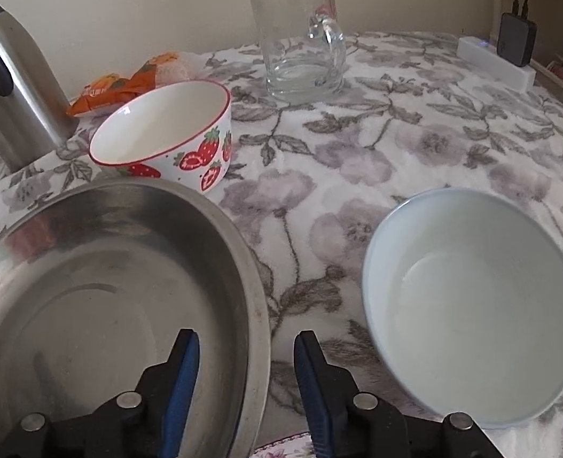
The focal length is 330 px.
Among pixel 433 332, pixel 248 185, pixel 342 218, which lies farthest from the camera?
pixel 248 185

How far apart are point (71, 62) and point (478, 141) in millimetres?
612

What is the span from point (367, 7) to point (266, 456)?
1.958 ft

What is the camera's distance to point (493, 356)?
0.14m

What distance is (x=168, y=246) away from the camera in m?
0.17

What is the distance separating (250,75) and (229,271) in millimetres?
316

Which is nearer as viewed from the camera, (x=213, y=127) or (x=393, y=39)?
(x=213, y=127)

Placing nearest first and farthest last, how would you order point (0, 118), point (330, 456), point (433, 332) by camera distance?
point (330, 456) < point (433, 332) < point (0, 118)

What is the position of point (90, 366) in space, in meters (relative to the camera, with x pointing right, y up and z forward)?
(-0.099, -0.071, 0.139)

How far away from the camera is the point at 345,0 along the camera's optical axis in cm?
44.0

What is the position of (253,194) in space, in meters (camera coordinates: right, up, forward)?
(-0.020, 0.025, 0.239)

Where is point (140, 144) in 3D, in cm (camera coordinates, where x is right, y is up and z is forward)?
(-12.3, 7.7, 26.6)

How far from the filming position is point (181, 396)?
0.08m

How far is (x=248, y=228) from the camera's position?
21.9 cm

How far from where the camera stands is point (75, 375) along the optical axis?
0.14 meters

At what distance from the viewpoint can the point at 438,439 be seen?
0.07 meters

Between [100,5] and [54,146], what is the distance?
265mm

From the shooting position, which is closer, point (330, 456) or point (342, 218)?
point (330, 456)

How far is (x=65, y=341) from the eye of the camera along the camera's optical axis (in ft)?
0.49

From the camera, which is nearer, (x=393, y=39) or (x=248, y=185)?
(x=248, y=185)

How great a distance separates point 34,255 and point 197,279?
5.26 inches

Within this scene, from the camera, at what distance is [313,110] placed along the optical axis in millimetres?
297

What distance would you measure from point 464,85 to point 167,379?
41.1cm
